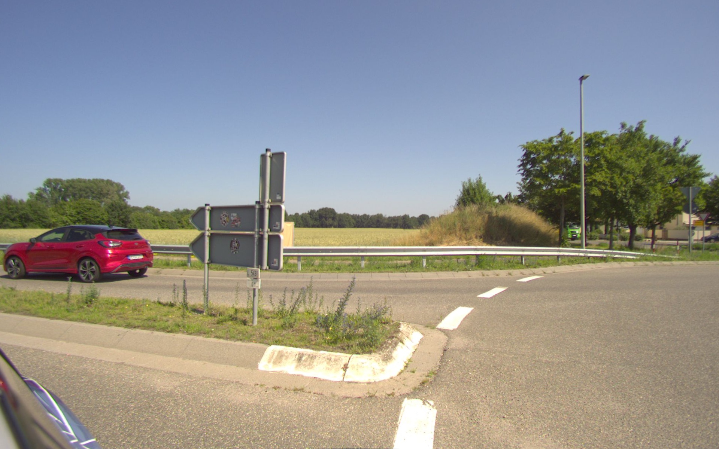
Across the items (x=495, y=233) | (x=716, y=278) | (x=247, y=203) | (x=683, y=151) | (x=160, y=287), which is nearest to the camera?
(x=247, y=203)

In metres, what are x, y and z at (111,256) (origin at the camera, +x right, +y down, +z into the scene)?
(-6.31, 0.83, 9.73)

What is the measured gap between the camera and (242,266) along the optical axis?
16.3 ft

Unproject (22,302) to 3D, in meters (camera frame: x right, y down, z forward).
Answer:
(-5.65, 1.32, 6.37)

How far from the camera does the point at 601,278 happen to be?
11069mm

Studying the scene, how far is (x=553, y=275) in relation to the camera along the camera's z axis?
11.6m

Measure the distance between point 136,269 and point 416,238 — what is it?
18562 mm

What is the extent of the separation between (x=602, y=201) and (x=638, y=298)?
63.0 ft

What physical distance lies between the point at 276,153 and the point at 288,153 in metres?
0.15

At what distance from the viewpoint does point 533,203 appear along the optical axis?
55043 millimetres

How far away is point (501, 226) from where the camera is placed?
26.2 m

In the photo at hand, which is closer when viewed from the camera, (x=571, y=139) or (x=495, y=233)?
(x=571, y=139)

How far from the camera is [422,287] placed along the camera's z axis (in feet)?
30.7

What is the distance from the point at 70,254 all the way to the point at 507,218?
995 inches

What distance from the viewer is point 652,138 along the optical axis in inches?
1273

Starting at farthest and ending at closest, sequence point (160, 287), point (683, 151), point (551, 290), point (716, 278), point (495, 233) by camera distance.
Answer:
1. point (683, 151)
2. point (495, 233)
3. point (716, 278)
4. point (160, 287)
5. point (551, 290)

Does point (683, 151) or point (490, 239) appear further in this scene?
point (683, 151)

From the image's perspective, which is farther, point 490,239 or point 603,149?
point 490,239

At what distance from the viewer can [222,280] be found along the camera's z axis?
431 inches

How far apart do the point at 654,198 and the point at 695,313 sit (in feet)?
76.2

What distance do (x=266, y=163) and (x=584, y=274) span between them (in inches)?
452

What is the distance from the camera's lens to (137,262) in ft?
32.2

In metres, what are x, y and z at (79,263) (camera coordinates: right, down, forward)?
(-7.31, 1.05, 9.96)
